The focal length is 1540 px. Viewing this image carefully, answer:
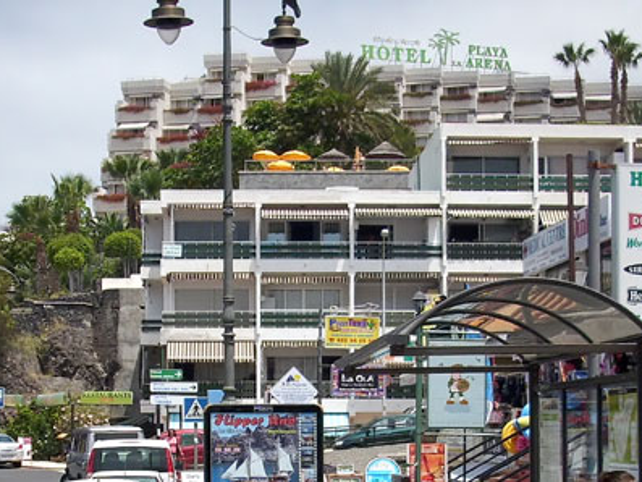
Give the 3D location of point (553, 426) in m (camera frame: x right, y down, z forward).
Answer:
(2.37, 1.88, 15.64)

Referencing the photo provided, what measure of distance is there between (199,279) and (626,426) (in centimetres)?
4741

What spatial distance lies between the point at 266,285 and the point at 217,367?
4450mm

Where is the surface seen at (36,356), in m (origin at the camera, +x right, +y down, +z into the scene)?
(-13.86, 5.63, 75.23)

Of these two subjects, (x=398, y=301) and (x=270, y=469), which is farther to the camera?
(x=398, y=301)

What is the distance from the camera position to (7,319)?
73.2 m

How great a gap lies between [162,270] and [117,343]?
16580mm

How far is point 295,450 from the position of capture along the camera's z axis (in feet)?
64.4

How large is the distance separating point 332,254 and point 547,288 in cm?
4682

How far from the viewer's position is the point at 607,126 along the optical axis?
60.8 meters

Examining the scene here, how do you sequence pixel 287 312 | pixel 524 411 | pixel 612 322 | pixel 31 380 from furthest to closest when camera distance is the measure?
pixel 31 380
pixel 287 312
pixel 524 411
pixel 612 322

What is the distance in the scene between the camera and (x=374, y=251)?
5979 cm

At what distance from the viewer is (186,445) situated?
139ft

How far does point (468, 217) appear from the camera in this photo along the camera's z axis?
59.8m

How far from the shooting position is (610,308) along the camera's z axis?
12.6 metres

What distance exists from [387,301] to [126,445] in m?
34.8

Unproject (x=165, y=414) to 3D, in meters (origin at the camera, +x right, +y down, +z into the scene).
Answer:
(-5.38, 6.03, 53.53)

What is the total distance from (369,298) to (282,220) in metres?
4.59

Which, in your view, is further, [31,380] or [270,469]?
[31,380]

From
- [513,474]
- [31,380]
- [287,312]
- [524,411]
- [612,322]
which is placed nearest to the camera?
[612,322]

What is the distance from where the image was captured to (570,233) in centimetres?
2686

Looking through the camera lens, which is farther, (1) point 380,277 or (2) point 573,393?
(1) point 380,277

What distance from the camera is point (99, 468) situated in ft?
84.6
